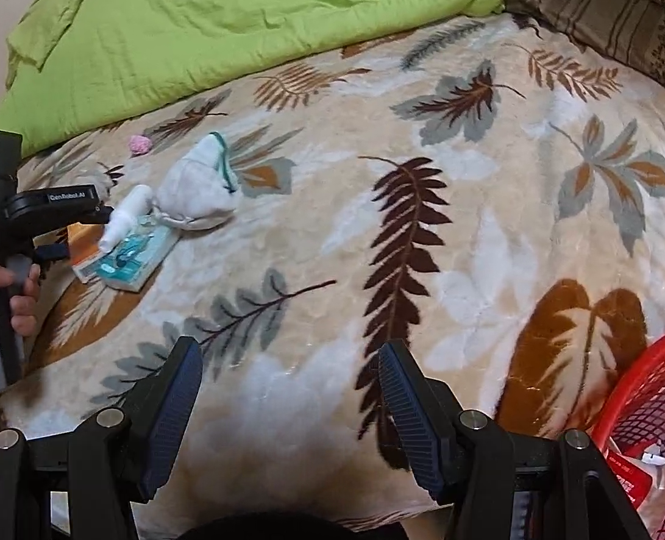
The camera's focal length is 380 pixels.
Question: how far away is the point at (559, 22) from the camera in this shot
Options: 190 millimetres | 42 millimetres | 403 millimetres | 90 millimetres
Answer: 403 millimetres

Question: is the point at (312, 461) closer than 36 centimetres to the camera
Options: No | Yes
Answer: Yes

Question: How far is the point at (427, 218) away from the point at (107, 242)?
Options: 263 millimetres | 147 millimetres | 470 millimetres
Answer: 263 millimetres

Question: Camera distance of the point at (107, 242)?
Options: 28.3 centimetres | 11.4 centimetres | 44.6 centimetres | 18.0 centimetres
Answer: 28.3 centimetres

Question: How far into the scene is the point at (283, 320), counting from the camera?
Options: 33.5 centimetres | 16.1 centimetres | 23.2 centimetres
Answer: 23.2 centimetres

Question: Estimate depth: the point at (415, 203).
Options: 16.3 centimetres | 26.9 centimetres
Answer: 26.9 centimetres

